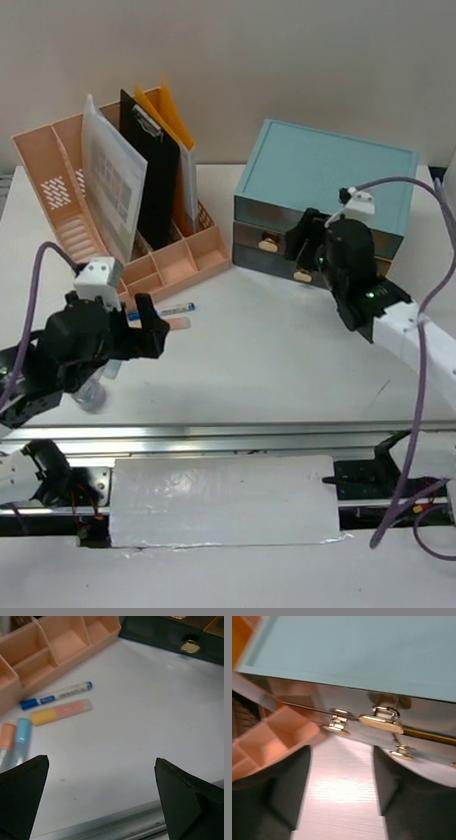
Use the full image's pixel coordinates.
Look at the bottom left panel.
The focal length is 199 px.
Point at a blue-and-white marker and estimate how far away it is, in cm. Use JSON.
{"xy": [55, 695], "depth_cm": 37.7}
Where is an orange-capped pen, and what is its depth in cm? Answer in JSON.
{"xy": [6, 742], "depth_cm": 33.5}
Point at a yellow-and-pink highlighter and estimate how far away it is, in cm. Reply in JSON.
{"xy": [60, 712], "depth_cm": 37.0}
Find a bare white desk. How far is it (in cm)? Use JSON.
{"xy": [148, 706], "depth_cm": 44.0}
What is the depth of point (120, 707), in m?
0.422
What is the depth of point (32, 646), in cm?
35.0
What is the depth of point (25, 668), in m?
0.337
